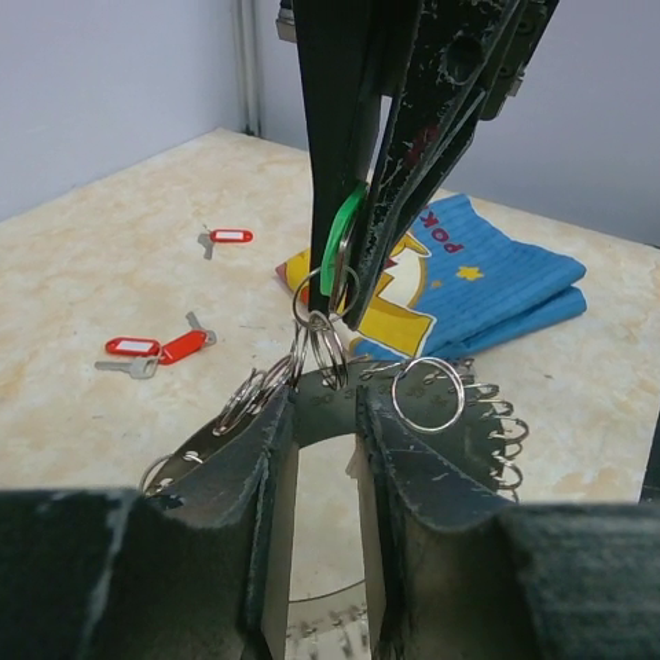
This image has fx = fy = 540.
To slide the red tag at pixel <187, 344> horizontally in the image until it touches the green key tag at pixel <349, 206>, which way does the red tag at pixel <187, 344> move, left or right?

Right.

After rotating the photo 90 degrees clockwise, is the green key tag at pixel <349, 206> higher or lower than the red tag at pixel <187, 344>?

Lower.

